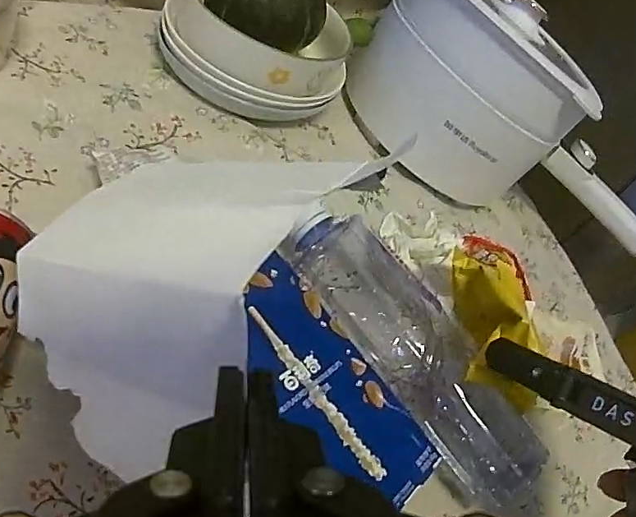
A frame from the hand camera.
the point at (400,87) camera range (centimeters) ... 43.2
relative depth the point at (446,138) wrt the point at (270,348) (centimeters) ... 17.3
the point at (551,9) camera distance (centimeters) ... 69.8
the point at (589,22) z-depth (centimeters) ... 64.7
